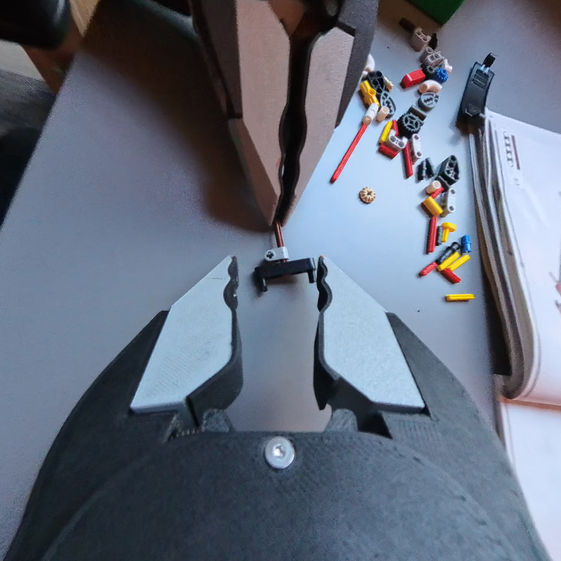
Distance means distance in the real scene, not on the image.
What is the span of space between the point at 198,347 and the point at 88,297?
0.100 m

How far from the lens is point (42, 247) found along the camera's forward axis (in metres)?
0.136

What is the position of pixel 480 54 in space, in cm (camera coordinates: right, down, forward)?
(21.2, -24.1, 26.8)

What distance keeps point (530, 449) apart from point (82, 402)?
0.883 ft

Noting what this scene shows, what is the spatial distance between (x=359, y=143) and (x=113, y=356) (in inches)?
9.07

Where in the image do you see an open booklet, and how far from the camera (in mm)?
(531, 242), 203 mm

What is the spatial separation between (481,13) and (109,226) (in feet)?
1.464

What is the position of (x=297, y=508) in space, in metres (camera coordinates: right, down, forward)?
(0.003, 0.039, 0.042)

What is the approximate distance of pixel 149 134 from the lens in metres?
0.165

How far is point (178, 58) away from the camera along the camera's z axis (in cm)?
18.3

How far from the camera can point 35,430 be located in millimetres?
118

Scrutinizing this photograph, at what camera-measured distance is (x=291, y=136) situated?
0.145m

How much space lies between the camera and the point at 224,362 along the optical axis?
7.3 cm

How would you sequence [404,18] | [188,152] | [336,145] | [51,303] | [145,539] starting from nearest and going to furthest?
[145,539] → [51,303] → [188,152] → [336,145] → [404,18]

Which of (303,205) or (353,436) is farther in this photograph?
(303,205)

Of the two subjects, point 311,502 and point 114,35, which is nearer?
point 311,502

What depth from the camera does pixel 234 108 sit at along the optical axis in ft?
0.373

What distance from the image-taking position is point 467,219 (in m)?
0.215
